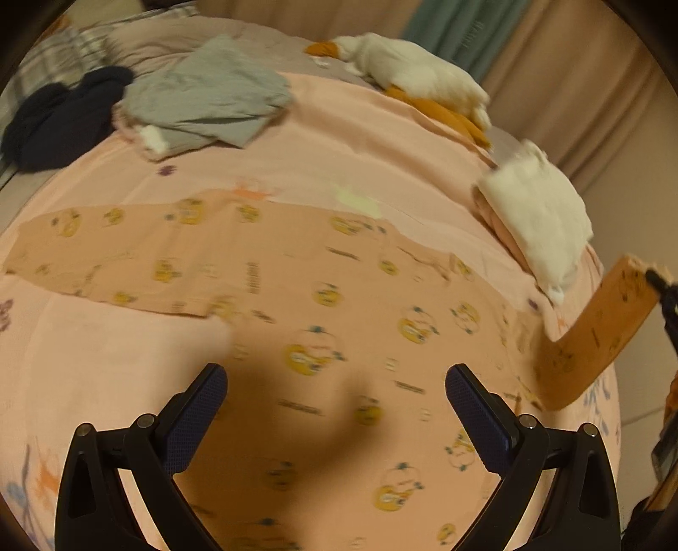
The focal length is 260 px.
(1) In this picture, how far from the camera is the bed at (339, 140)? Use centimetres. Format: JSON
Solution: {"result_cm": 41.4}
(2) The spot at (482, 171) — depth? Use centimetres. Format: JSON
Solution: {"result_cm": 43.1}
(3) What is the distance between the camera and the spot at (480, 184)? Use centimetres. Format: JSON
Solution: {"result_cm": 40.1}
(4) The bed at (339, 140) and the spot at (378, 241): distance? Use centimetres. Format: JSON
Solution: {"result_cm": 24.0}
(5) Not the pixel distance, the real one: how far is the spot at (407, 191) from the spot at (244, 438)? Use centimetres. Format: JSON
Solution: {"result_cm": 39.3}
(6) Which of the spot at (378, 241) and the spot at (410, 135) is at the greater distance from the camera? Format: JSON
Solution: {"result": "spot at (410, 135)"}
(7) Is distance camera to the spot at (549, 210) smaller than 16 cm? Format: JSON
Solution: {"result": false}
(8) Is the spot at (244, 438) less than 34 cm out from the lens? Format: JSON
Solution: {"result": true}
